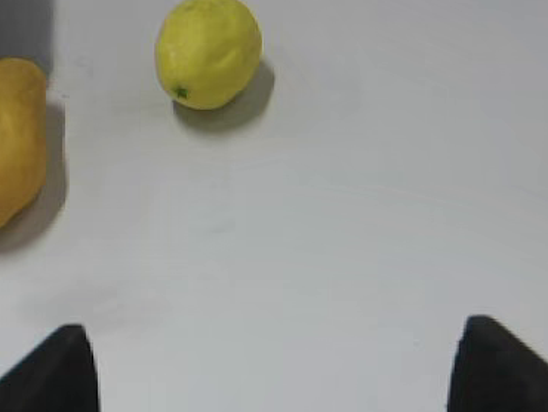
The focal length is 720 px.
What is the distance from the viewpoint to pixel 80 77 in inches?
20.55

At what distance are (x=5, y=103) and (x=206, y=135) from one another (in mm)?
124

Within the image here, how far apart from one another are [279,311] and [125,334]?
0.277 ft

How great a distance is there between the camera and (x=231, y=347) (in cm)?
38.4

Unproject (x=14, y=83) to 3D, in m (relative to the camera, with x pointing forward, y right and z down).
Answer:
(0.445, -0.156, -0.073)

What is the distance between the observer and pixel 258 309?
398mm

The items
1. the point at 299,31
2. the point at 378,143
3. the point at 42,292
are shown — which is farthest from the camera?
the point at 299,31

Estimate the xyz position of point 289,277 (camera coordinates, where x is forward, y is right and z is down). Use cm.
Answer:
(41.0, 0.9, 4.1)

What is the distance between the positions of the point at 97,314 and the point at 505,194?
24.9cm

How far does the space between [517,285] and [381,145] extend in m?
0.127

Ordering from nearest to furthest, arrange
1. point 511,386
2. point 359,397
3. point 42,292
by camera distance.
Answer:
point 511,386 → point 359,397 → point 42,292

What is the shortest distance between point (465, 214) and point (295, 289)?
113 mm

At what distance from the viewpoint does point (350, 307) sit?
39.5 centimetres

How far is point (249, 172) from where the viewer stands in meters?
0.462

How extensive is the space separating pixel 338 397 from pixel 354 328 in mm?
41

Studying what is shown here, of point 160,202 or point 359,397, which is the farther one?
point 160,202

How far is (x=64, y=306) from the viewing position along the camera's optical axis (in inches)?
16.02

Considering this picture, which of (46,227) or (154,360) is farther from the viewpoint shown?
(46,227)

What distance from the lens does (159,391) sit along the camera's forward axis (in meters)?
0.372

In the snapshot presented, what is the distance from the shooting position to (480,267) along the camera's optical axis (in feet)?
1.330

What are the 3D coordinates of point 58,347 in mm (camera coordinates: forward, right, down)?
(105, -31, 20)

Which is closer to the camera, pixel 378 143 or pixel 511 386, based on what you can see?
pixel 511 386

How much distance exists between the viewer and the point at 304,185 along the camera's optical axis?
45.2cm
